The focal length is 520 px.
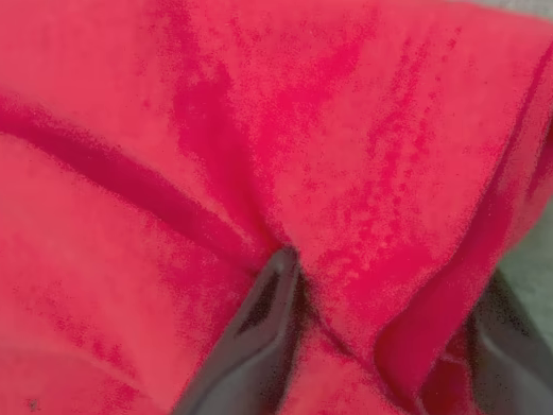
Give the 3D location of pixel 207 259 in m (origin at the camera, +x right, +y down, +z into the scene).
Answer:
(-0.013, 0.010, 0.107)

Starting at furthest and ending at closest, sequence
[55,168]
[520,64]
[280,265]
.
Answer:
[55,168], [280,265], [520,64]

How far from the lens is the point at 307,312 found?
9.7cm

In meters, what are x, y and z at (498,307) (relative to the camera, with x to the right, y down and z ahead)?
(0.037, 0.017, 0.081)

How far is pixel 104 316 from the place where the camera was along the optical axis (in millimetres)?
116

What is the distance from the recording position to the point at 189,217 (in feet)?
0.352

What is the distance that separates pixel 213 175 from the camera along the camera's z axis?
4.03 inches

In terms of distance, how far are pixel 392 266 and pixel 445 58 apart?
0.034 m

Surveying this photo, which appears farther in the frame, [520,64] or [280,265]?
[280,265]

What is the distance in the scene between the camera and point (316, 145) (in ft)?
0.300

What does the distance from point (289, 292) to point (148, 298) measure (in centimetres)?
3.4

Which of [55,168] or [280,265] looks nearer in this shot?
[280,265]

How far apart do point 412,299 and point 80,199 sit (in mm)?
71

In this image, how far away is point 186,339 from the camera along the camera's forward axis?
106 millimetres

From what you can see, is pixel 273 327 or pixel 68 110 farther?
pixel 68 110

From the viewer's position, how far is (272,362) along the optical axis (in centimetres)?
8.0

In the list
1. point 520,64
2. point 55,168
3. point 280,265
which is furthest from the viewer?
point 55,168

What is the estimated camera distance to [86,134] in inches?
4.45

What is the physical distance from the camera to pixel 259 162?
9.9 cm

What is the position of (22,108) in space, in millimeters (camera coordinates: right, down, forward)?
(-53, -21, 121)

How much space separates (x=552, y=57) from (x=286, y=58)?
0.145 ft

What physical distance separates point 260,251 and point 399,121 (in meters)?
0.038

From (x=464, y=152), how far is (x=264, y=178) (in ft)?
0.124
